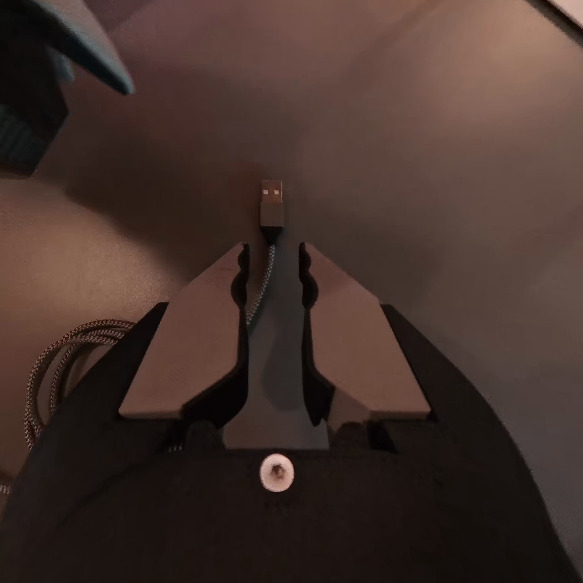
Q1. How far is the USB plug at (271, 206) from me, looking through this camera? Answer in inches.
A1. About 6.0 in

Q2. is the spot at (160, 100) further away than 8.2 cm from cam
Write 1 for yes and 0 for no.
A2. 1

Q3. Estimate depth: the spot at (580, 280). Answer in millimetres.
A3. About 155 mm

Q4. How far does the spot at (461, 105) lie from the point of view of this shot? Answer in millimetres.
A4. About 166 mm

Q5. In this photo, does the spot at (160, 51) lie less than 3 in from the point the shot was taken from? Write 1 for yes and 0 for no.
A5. 0

